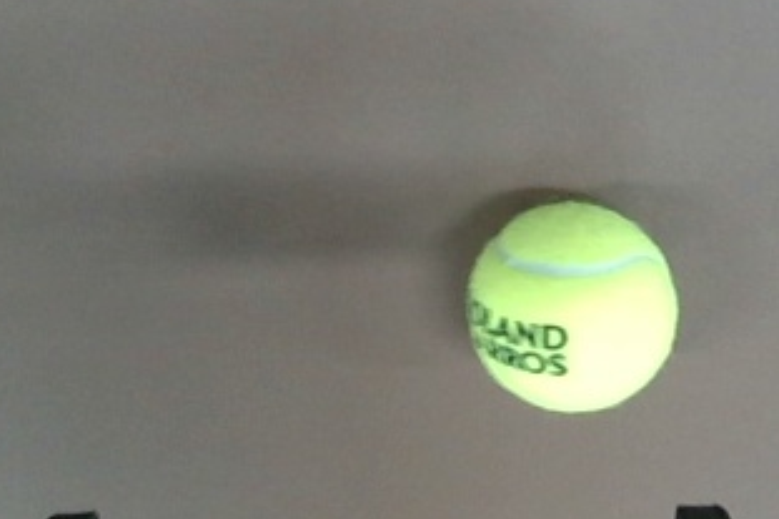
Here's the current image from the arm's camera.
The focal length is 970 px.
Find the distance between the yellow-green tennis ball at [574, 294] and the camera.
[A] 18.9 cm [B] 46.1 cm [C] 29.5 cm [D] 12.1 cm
C

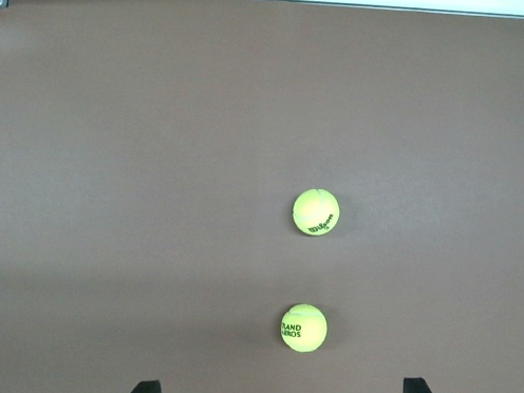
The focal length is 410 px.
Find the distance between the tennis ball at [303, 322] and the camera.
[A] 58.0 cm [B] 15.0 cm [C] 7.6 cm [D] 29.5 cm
A

